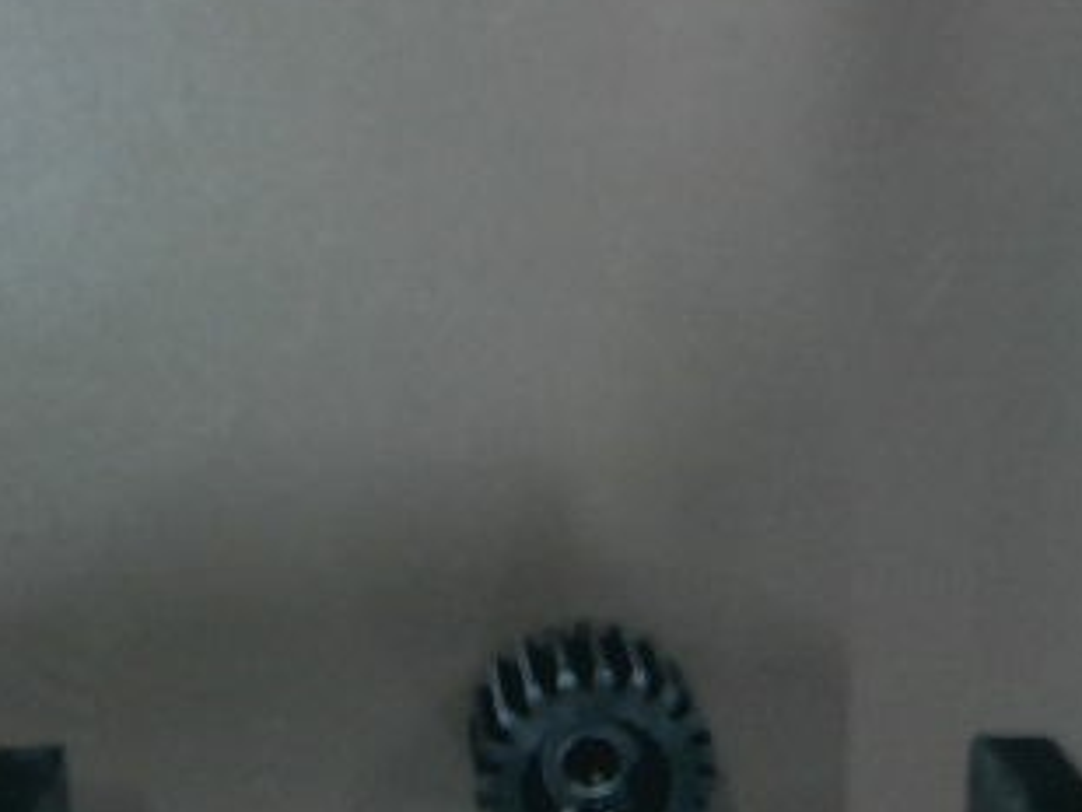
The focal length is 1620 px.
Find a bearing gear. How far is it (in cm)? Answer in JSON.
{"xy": [590, 736], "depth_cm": 15.2}
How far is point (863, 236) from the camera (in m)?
0.149
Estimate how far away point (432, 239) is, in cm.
14.8
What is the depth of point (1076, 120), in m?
0.147
